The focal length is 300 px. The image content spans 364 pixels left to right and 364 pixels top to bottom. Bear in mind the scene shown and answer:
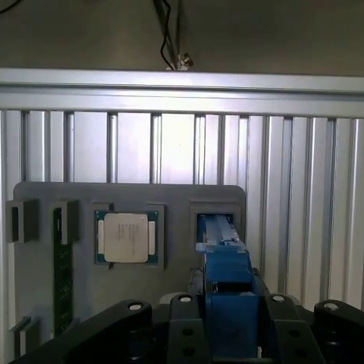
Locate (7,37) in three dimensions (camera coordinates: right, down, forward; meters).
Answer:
(-0.624, -0.517, 1.108)

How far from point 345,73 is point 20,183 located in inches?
44.71

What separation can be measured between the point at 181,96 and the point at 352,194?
0.18 meters

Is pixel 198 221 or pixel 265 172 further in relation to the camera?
pixel 265 172

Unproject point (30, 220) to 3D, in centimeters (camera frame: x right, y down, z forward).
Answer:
(-12.8, 3.3, 25.8)

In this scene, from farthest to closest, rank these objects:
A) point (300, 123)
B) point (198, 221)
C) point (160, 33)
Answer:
1. point (160, 33)
2. point (300, 123)
3. point (198, 221)

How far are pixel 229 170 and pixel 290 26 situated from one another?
3.326 ft

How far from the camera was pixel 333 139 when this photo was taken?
0.868 ft

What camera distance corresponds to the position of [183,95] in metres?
0.27

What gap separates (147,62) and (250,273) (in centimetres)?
108.0

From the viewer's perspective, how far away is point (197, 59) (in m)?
1.07

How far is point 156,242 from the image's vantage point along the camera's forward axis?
25.5cm

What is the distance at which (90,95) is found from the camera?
273 mm

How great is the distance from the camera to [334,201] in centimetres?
26.5

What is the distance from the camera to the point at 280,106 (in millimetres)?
264

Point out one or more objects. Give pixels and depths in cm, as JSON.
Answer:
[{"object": "slatted aluminium tabletop", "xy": [323, 196], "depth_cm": 26.6}]

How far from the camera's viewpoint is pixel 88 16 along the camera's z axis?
3.577ft

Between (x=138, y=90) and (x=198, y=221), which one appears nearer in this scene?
(x=198, y=221)
